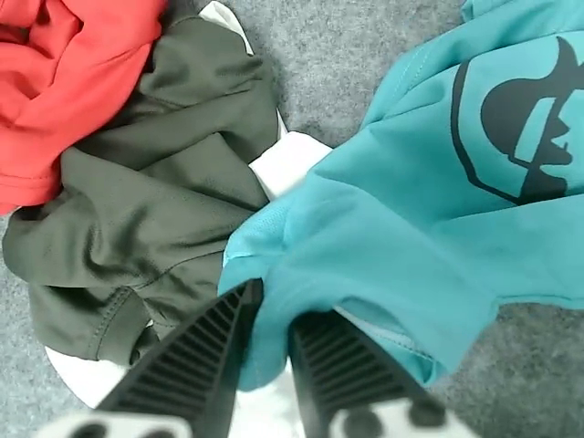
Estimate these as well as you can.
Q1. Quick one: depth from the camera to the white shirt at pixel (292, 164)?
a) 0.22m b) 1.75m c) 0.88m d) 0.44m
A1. a

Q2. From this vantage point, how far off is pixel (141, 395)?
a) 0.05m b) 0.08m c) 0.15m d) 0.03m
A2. b

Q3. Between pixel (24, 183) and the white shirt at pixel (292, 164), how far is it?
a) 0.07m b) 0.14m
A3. b

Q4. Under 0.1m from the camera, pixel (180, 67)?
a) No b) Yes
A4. a

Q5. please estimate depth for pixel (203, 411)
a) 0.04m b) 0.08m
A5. b

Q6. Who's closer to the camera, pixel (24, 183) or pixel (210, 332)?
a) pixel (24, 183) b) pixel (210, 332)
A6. b

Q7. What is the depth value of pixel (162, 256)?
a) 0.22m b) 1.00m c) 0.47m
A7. a

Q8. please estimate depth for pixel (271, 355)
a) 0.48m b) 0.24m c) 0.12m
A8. c

